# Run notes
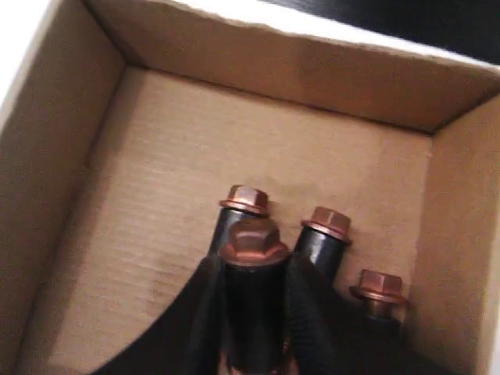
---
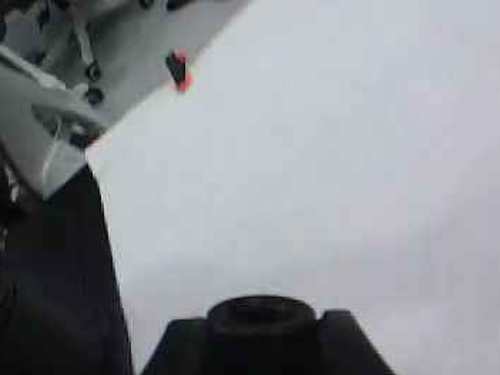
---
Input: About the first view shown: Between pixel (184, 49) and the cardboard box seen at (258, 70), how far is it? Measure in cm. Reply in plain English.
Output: That's roughly 2.9 centimetres.
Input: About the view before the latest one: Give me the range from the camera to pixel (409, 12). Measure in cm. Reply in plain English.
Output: 17.7 centimetres.
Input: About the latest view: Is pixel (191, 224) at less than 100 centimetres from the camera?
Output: Yes.
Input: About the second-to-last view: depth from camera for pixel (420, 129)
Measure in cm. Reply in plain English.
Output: It's roughly 16.4 centimetres from the lens.
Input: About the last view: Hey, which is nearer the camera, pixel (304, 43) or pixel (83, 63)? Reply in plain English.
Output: The closer one is pixel (304, 43).
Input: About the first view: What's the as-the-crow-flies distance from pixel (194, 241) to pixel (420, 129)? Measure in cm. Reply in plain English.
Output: It comes to 10.6 centimetres.
